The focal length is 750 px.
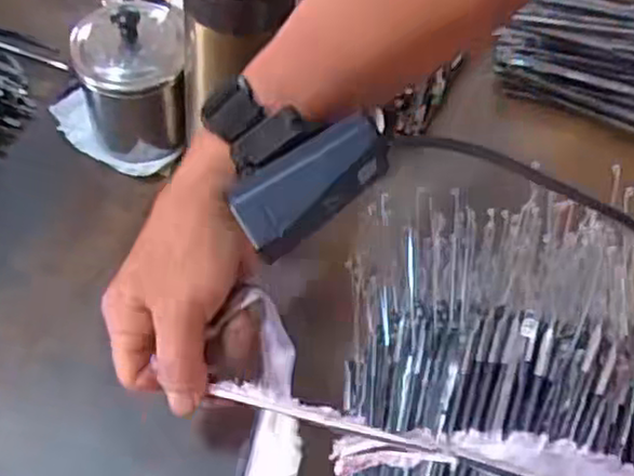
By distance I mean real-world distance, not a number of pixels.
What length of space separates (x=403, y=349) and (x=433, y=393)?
0.106ft

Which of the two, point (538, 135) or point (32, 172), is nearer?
point (32, 172)

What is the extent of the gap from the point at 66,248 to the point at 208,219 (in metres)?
0.24

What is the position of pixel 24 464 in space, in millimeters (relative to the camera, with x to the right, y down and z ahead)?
(-178, 138, 440)

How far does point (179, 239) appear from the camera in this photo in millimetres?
337

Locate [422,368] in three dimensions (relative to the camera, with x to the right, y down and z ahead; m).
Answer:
(0.047, 0.058, 0.340)

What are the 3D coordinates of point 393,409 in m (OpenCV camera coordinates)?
(0.035, 0.079, 0.346)

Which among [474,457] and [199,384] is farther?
[199,384]

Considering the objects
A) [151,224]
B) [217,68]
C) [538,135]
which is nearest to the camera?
[151,224]

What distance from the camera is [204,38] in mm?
427

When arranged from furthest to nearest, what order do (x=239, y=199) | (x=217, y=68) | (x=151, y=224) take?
(x=217, y=68) > (x=151, y=224) > (x=239, y=199)

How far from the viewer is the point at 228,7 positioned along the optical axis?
0.41 metres

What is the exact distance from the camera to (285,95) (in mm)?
353

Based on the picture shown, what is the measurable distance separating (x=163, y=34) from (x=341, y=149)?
256 millimetres

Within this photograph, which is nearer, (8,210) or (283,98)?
(283,98)

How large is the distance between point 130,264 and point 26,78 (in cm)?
31.3

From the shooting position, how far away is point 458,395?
1.055ft

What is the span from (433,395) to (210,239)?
0.12 m

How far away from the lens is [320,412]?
0.34 m

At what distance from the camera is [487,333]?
0.33 m

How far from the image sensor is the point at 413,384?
1.117 ft

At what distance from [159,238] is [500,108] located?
0.38 m

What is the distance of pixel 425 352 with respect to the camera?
0.34m
